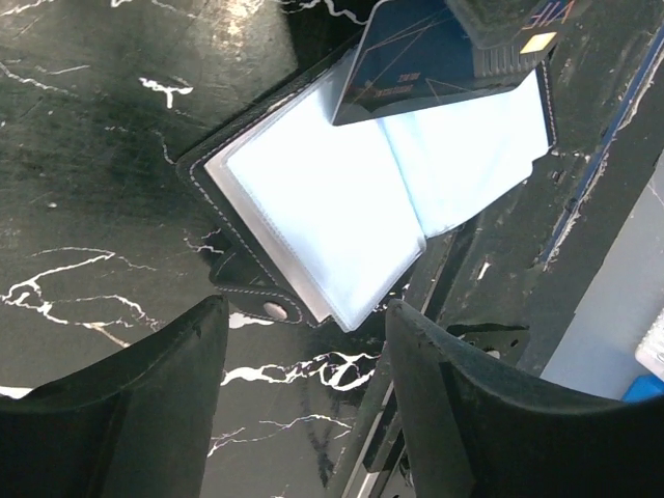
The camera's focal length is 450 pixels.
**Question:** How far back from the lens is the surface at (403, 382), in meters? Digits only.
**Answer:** 0.120

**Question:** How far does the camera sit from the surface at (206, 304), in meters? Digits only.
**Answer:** 0.131

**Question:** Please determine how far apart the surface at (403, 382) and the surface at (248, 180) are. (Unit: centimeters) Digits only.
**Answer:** 8.2

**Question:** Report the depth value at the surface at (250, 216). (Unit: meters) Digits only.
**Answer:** 0.160

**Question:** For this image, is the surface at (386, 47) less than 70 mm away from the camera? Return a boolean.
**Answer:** false

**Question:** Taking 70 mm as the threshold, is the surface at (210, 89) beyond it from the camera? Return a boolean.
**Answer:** true

